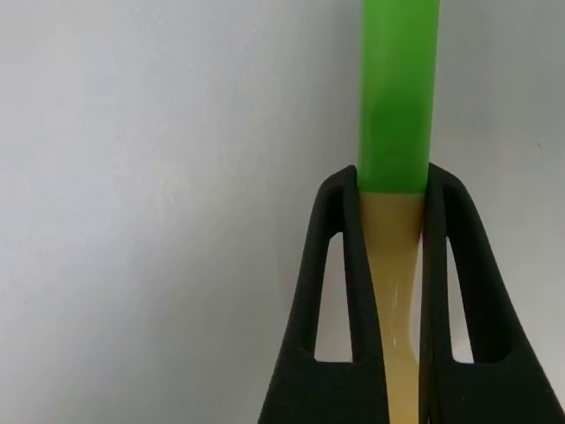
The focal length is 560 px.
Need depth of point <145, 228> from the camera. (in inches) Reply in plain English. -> The distance from the camera to point <145, 228> is 7.2 in.
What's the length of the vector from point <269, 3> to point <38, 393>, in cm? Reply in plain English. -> The Euclidean distance from point <269, 3> to point <38, 393> measures 15.8 cm.
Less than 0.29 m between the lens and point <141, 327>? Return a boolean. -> true
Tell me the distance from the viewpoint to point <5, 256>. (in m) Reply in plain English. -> Measured from the camera, point <5, 256> is 0.191 m away.
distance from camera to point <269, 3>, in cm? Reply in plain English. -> Point <269, 3> is at a depth of 15.5 cm.
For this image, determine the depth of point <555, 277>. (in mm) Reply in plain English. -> Point <555, 277> is at a depth of 178 mm.
